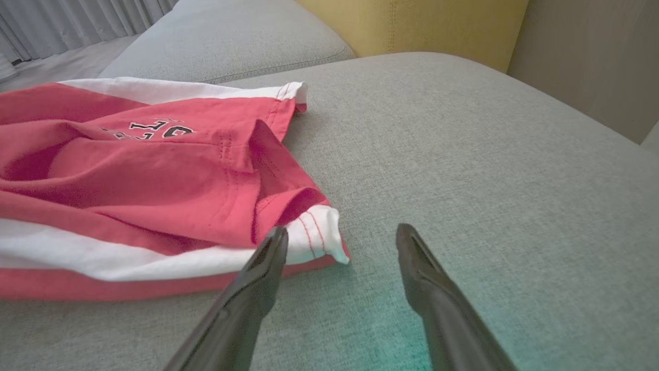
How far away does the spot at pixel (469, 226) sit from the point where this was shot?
It's about 140mm away.

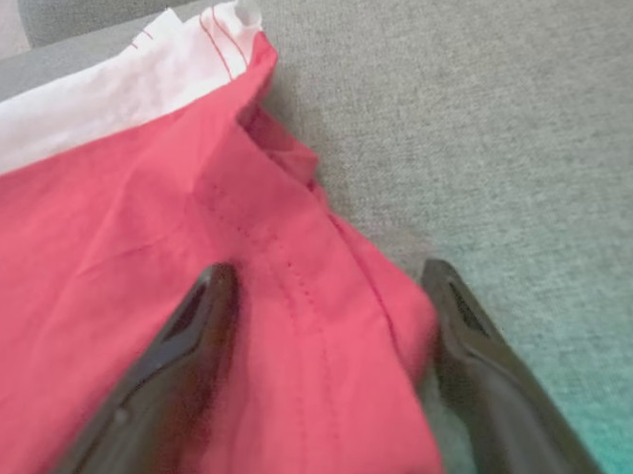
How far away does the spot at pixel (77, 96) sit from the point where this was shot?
It's about 154mm away.

